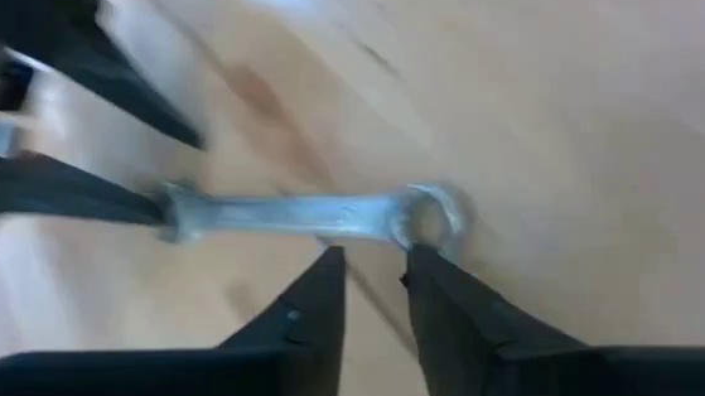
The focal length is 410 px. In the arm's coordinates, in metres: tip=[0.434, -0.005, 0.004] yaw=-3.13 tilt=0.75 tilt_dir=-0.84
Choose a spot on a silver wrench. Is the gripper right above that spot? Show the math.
Silver wrench: pixel (377, 217)
Going straight down, the gripper lands at: (413, 265)
Gap right in the picture ≈ -0.011 m
Gap up in the picture ≈ 0.014 m
Picture right, in the arm's axes = (cos(yaw), sin(yaw)) = (cos(-3.13), sin(-3.13)) = (-1.000, -0.012)
Picture up, in the arm's axes = (-sin(yaw), cos(yaw)) = (0.012, -1.000)
Move = gap right × picture right + gap up × picture up = -0.011 × (-1.000, -0.012) + 0.014 × (0.012, -1.000) = (0.011, -0.014) m
Goal = tip + move = (0.434, -0.005) + (0.011, -0.014) = (0.445, -0.019) m
Distance to move = √(0.011² + (-0.014)²) = 0.018 m
Lined up (within 0.02 m)? 0.018 < 0.02, so yes
